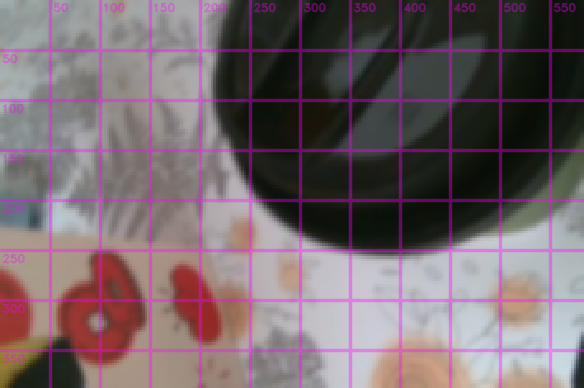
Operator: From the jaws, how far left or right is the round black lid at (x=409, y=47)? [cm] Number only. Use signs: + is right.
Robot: 1.5
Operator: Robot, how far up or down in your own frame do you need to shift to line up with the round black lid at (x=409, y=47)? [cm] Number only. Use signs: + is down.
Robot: -5.1
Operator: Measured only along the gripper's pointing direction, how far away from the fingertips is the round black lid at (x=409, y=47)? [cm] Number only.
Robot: 2.5
